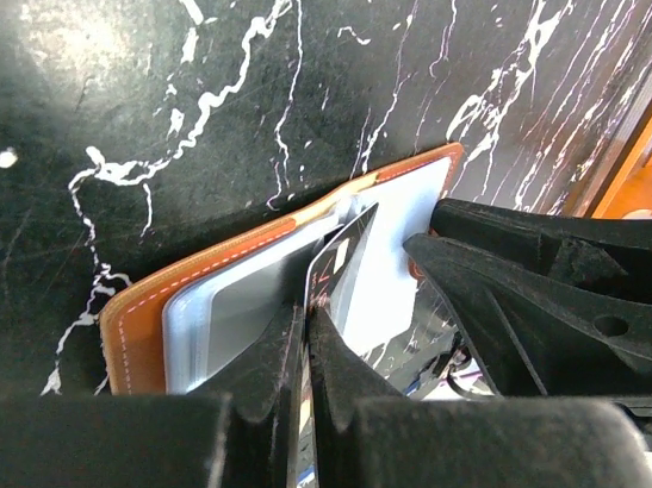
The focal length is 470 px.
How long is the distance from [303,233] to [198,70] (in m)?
0.058

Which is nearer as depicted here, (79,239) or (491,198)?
(79,239)

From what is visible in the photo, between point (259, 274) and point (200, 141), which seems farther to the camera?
point (259, 274)

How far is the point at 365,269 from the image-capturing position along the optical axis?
19.1 cm

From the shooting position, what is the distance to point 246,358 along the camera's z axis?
9.5 cm

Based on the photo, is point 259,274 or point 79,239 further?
point 259,274

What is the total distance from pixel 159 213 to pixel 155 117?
0.077 feet

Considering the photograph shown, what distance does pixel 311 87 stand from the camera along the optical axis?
0.118 meters

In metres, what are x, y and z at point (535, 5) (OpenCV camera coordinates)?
(0.080, -0.091, 0.181)

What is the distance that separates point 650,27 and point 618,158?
0.159 meters

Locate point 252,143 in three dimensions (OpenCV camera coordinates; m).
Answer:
(-0.018, -0.025, 0.114)

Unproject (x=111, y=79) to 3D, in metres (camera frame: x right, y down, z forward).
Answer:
(-0.038, -0.029, 0.081)

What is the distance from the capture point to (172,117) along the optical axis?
0.094 meters

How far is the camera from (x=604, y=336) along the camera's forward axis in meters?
0.149

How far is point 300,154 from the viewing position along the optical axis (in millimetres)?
130

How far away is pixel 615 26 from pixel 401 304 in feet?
0.647

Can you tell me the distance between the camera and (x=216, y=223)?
4.76 inches

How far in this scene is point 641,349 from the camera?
14.1 cm

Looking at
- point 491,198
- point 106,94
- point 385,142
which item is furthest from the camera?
point 491,198

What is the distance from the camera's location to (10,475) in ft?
0.097

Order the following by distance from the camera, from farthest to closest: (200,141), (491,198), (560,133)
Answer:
1. (560,133)
2. (491,198)
3. (200,141)

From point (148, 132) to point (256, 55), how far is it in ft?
0.094
